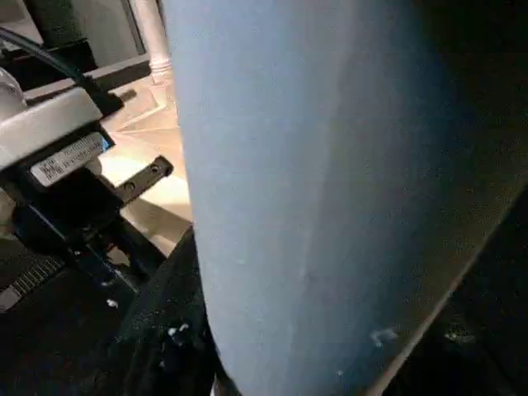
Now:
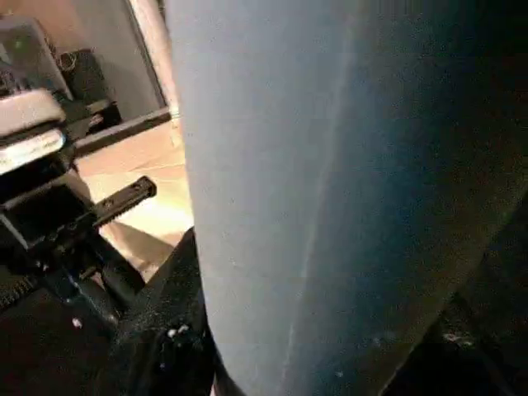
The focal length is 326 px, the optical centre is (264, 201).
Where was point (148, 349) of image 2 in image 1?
on the gripper
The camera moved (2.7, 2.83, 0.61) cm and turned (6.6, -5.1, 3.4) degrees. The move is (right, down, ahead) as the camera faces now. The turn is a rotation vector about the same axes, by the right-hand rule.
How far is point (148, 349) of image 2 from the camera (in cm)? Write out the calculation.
Same point in image 1: it moves with the camera, so can't triangulate
Estimated depth ≈ 6.5 cm
